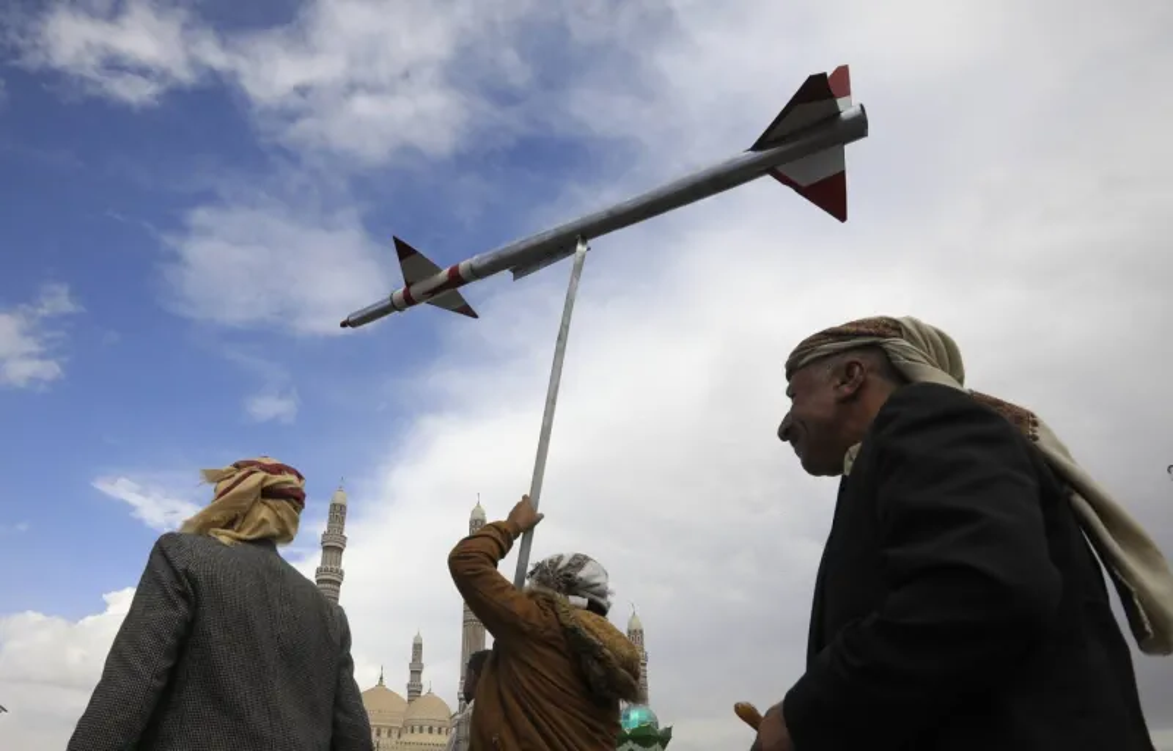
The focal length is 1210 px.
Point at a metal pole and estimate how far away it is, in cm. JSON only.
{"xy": [552, 405], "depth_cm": 351.2}
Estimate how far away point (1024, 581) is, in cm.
178.4
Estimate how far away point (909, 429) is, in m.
1.928
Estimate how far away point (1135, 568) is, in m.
1.979
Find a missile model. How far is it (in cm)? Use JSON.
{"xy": [773, 154], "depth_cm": 448.8}
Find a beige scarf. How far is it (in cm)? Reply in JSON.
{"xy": [251, 502], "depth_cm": 290.6}
